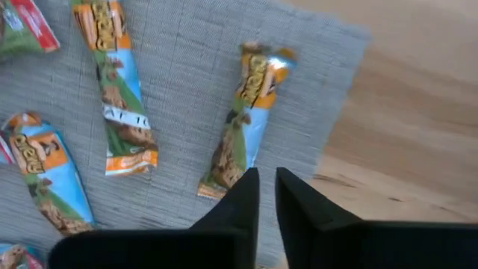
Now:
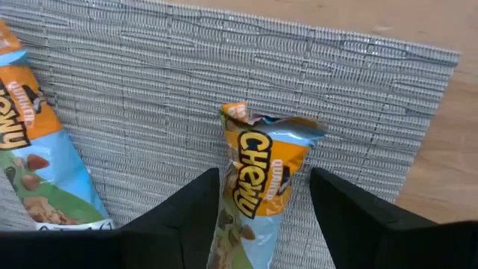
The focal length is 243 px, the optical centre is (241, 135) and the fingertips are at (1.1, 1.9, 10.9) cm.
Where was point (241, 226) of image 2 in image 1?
[243, 115]
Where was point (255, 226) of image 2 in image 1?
[252, 115]
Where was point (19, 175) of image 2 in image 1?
[106, 69]
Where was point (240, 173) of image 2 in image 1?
[247, 80]
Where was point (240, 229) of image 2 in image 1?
[242, 117]
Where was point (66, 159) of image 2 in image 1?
[131, 68]
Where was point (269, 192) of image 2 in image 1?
[263, 91]
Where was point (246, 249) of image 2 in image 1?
[244, 132]
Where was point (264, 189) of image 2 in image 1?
[260, 89]
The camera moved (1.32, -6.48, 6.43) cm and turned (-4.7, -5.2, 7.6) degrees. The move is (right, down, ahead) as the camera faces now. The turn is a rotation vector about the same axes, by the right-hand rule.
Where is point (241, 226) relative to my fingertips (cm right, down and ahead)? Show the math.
Same point in image 1: (243, 115)
Lens distortion: small
Corrected for the turn = (243, 115) rotated by (4.7, 5.2, -7.6) degrees = (261, 93)
Disparity in y = 93 - 226 = -133 px
Pixels from centre = 93 - 135 = -42 px
Depth = (focal length × move down - pixels from centre × move ahead) / disparity = (243 × (-6.48) - (-42) × 6.43) / (-133) = (-1574.64 - (-270.06)) / (-133) = -1304.58 / (-133) = 9.8 cm
Right of the camera = (x - centre x) × depth / focal length = (241 - 241) × 9.8 / 243 = 0.0 cm
Down from the camera = (y - centre y) × depth / focal length = (226 - 135) × 9.8 / 243 = 3.7 cm
Offset = (right, down, depth) - fingertips = (0.0, 3.7, 9.8) - (1.1, 1.9, 10.9) = (-1.1, 1.8, -1.1) cm
Between the fingers? maybe
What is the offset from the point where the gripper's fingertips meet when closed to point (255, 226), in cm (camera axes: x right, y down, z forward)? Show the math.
Same point in image 1: (252, 115)
Lens distortion: small
Corrected for the turn = (252, 115) rotated by (4.7, 5.2, -7.6) degrees = (270, 92)
Disparity in y = 92 - 226 = -134 px
Pixels from centre = 92 - 135 = -43 px
Depth = (focal length × move down - pixels from centre × move ahead) / disparity = (243 × (-6.48) - (-43) × 6.43) / (-134) = (-1574.64 - (-276.49)) / (-134) = -1298.15 / (-134) = 9.7 cm
Right of the camera = (x - centre x) × depth / focal length = (255 - 241) × 9.7 / 243 = 0.6 cm
Down from the camera = (y - centre y) × depth / focal length = (226 - 135) × 9.7 / 243 = 3.6 cm
Offset = (right, down, depth) - fingertips = (0.6, 3.6, 9.7) - (1.1, 1.9, 10.9) = (-0.5, 1.7, -1.2) cm
Between the fingers? maybe
